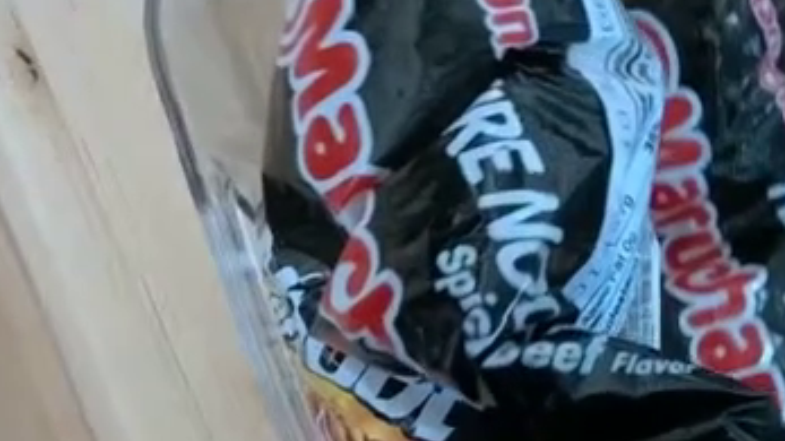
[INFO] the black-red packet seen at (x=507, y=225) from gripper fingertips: 1.3 in
